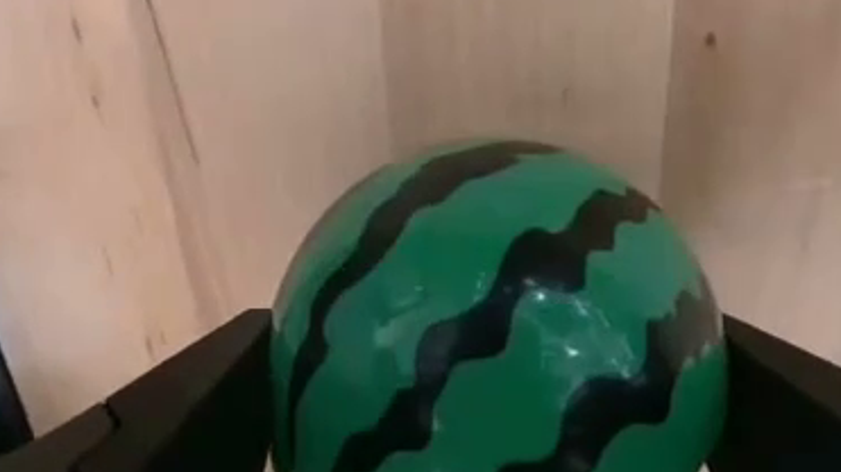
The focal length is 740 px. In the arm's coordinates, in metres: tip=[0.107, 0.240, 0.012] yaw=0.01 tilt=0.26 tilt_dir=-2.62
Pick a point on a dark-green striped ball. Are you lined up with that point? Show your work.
Dark-green striped ball: at (495, 371)
Going straight down, the gripper lands at: (497, 340)
Error right in the image ≈ 0.003 m
Error up in the image ≈ 0.017 m (measured parallel to the ground, though from here the point appears below the landing spot)
Image right, in the arm's axes = (cos(yaw), sin(yaw)) = (cos(0.01), sin(0.01)) = (1.000, 0.010)
Image up, in the arm's axes = (-sin(yaw), cos(yaw)) = (-0.010, 1.000)
Move = error right × image right + error up × image up = 0.003 × (1.000, 0.010) + 0.017 × (-0.010, 1.000) = (0.003, 0.017) m
Goal = tip + move = (0.107, 0.240) + (0.003, 0.017) = (0.110, 0.257) m
Length of the move = √(0.003² + 0.017²) = 0.017 m
Lined up (within 0.02 m)? 0.017 < 0.02, so yes
